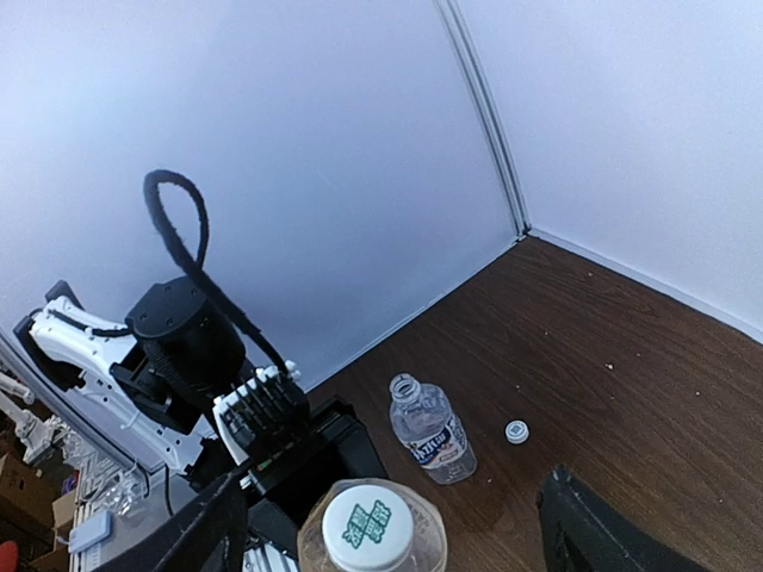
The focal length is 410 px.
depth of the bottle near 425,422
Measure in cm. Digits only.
40.9

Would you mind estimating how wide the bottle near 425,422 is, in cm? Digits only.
6.2

